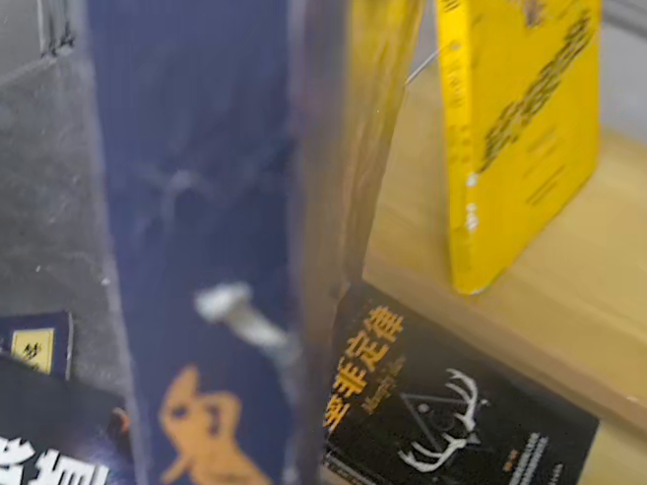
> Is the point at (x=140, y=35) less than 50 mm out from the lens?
Yes
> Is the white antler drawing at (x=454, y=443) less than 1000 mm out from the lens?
Yes
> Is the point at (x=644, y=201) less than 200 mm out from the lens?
No
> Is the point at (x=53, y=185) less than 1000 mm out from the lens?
Yes
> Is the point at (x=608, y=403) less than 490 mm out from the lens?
Yes
